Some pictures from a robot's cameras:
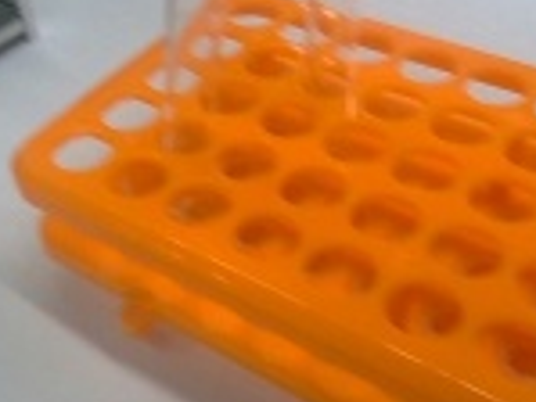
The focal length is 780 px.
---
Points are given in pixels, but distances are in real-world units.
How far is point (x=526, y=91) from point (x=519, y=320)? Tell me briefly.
I get 3.6 inches.
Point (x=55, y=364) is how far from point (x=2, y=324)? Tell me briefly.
Just about 1.0 inches.
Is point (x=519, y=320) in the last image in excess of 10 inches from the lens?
no
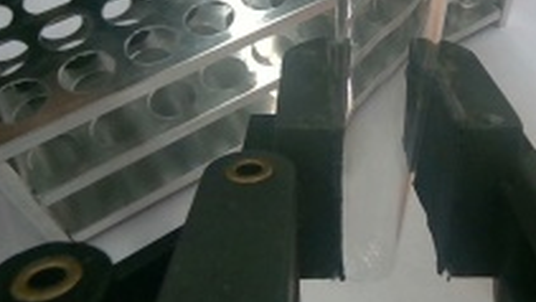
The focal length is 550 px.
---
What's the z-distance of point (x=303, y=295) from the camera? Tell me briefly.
Roughly 8.4 inches.
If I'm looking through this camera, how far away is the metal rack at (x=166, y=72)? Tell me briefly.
Approximately 7.6 inches.
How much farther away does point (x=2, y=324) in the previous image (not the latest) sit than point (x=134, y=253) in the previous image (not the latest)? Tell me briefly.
Something like 1.3 inches.
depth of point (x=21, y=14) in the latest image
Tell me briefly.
8.5 inches.
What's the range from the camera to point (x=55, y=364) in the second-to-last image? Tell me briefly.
About 9.2 inches.
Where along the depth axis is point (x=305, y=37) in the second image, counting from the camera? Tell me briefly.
Close to 9.4 inches.
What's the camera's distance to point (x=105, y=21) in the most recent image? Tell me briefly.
That's 8.2 inches.
